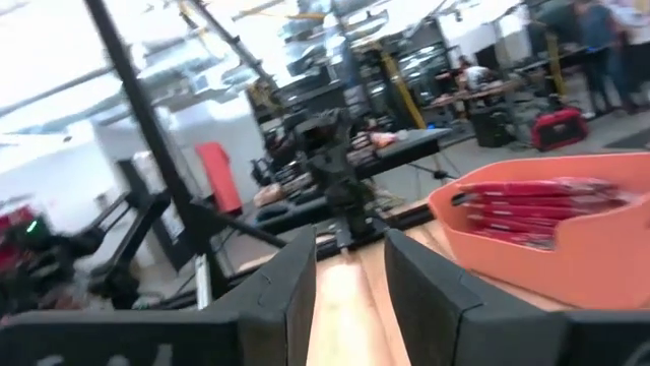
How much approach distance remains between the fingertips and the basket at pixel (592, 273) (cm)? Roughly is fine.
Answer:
17 cm
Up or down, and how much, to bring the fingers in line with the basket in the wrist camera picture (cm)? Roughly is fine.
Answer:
14 cm down
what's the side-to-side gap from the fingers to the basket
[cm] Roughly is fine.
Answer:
25 cm to the right
